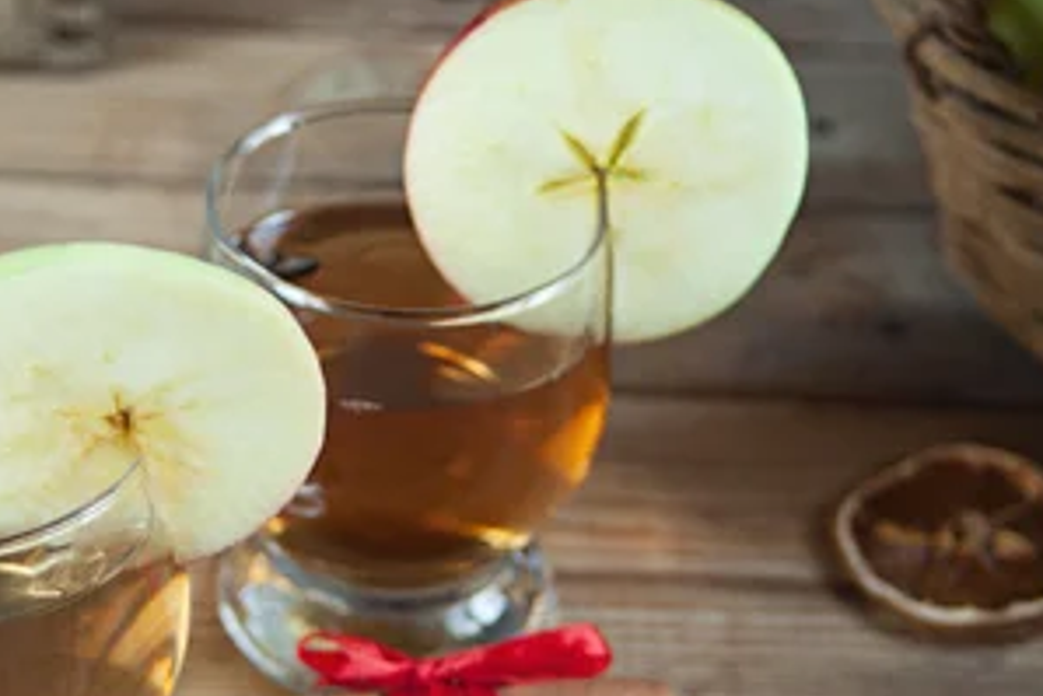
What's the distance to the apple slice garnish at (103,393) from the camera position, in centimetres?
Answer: 52.2 cm
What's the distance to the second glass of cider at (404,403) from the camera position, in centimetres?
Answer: 58.3 cm
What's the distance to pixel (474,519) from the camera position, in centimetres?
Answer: 60.7 cm
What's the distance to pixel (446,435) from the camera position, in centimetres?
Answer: 58.7 cm
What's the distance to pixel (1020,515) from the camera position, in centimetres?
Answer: 66.0 cm
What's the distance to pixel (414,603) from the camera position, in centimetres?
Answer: 63.0 cm
